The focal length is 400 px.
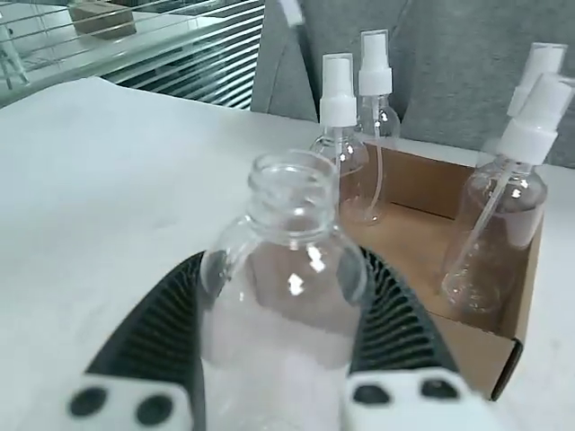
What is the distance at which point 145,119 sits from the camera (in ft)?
2.014

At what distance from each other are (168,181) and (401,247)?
0.906 feet

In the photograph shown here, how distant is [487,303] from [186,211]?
0.295 meters

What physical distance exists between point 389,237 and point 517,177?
0.492 ft

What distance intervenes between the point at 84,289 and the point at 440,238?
0.311m

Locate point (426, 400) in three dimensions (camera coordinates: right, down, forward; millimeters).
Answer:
(25, 35, 77)

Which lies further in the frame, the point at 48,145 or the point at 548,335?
the point at 48,145

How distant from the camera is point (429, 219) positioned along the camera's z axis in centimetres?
39.1

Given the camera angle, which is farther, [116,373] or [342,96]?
[342,96]

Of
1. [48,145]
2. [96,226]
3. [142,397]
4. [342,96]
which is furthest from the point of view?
[48,145]

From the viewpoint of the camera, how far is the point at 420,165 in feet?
1.198

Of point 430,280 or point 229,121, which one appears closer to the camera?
point 430,280

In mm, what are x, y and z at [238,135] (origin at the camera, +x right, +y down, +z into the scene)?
(-80, -113, 566)

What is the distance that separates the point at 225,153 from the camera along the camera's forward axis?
52.6 cm

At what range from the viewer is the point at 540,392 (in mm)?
253

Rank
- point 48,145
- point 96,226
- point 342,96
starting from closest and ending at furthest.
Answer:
point 342,96 < point 96,226 < point 48,145

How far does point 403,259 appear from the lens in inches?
13.77

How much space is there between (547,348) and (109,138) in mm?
560

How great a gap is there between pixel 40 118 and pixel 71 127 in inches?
2.98

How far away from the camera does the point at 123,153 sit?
53.5 centimetres

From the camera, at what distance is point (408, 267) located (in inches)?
13.50

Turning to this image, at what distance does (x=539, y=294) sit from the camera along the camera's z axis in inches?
12.58

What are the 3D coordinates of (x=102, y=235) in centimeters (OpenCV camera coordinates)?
(-18.8, 1.9, 39.5)
